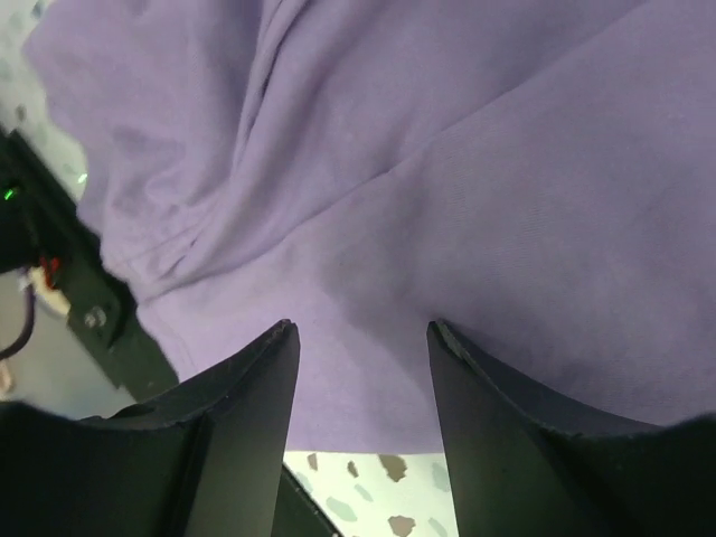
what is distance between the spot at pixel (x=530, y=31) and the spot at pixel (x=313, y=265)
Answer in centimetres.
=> 10.6 centimeters
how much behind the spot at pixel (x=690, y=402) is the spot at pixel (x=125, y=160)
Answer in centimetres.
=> 9.4 centimeters
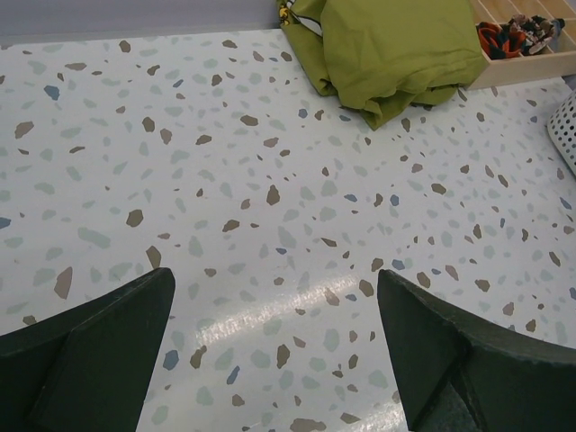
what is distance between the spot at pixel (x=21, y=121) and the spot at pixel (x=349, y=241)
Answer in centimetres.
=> 35.6 centimeters
